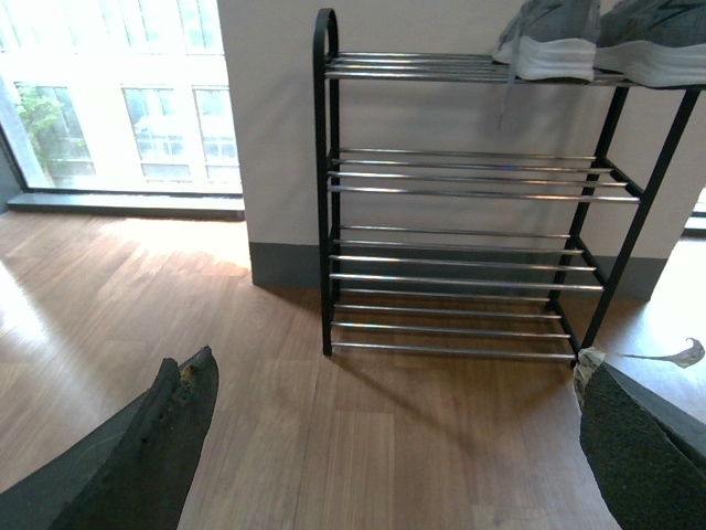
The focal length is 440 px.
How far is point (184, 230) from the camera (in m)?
1.248
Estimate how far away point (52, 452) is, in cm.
65.6
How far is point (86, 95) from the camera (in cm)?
128.3
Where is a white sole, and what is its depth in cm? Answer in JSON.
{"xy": [648, 63], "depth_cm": 47.2}
